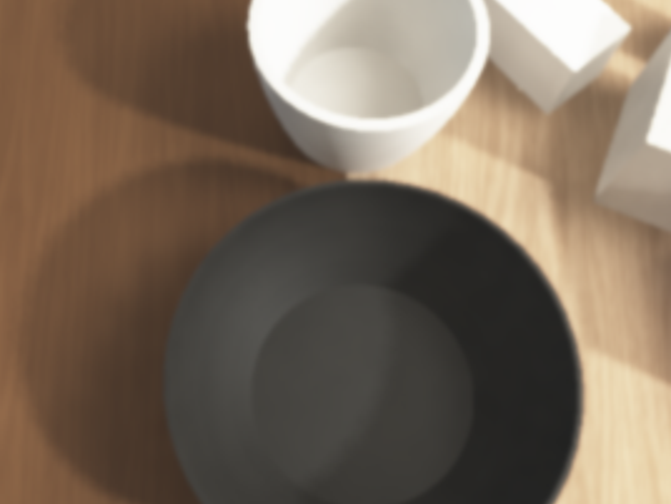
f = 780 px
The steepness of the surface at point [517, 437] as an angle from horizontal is 54°.
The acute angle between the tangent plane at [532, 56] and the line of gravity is 0°.
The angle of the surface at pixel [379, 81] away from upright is 90°.
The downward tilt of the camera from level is 69°.
